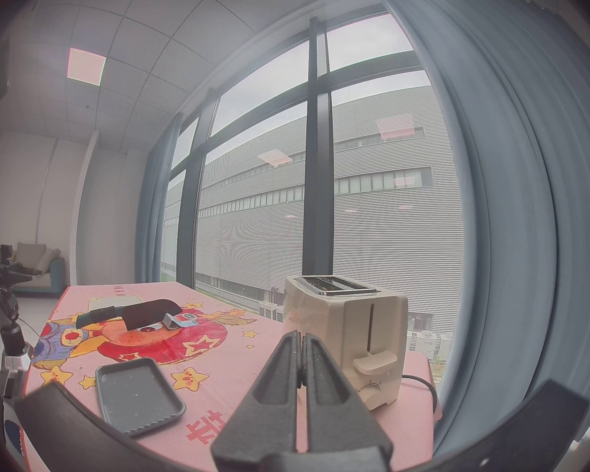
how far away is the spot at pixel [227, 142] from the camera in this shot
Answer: ~147.0 centimetres.
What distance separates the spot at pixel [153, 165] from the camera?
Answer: ~222.0 centimetres.
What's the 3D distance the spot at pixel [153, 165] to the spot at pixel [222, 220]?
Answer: ~203.1 centimetres.
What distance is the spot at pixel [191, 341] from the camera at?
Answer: ~32.1 centimetres.
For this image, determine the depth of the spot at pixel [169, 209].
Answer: ~205.4 centimetres.
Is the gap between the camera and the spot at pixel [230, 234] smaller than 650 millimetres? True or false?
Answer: False.
